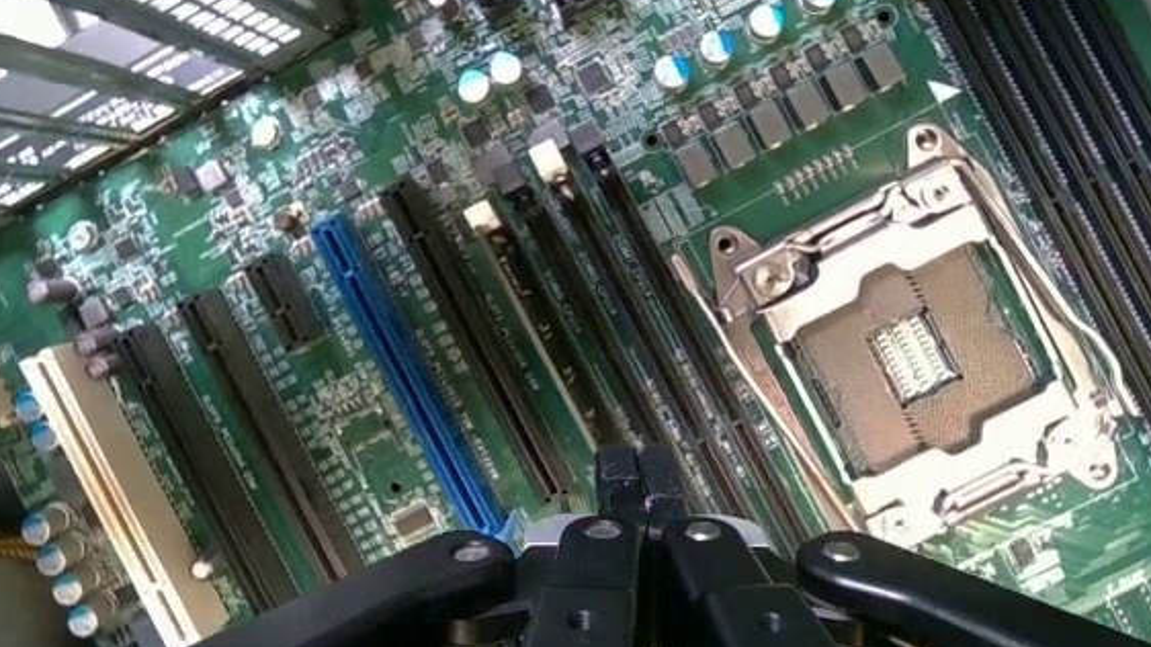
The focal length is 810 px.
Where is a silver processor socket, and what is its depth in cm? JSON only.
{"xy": [922, 365], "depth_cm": 20.3}
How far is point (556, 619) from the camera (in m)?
0.085
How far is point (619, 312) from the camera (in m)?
0.205
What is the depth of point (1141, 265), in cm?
19.6
